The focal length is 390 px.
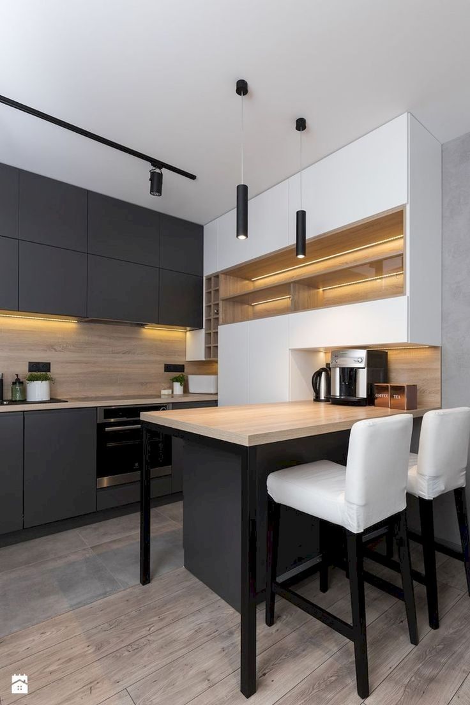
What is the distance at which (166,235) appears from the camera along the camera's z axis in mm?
3738

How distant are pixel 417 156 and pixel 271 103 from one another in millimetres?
937

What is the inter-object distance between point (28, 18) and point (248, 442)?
78.8 inches

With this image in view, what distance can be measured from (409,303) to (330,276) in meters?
0.74

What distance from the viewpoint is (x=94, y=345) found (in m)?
3.60

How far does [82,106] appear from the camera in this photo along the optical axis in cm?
222

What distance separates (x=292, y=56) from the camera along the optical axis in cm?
188

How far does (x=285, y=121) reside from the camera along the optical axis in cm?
235

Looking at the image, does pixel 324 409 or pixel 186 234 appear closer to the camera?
pixel 324 409

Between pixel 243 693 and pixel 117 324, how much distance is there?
119 inches

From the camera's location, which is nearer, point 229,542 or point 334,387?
point 229,542

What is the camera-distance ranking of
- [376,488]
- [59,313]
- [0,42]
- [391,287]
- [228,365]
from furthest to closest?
[228,365] > [59,313] > [391,287] > [0,42] > [376,488]

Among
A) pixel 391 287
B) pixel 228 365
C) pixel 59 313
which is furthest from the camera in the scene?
pixel 228 365

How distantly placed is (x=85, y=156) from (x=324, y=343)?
212 centimetres

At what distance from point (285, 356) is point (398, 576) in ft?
5.20

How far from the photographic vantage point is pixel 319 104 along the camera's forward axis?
2209mm

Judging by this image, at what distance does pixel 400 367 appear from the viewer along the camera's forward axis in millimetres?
2730

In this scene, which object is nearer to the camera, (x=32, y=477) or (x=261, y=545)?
(x=261, y=545)

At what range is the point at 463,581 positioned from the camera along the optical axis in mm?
2070

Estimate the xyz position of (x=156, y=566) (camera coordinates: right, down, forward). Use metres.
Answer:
(-0.46, 1.24, 2.26)

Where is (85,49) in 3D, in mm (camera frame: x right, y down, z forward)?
(-701, -1424, 1832)

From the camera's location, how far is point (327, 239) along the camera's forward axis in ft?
9.07

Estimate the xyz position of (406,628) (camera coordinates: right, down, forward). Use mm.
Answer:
(746, 1202, 1696)
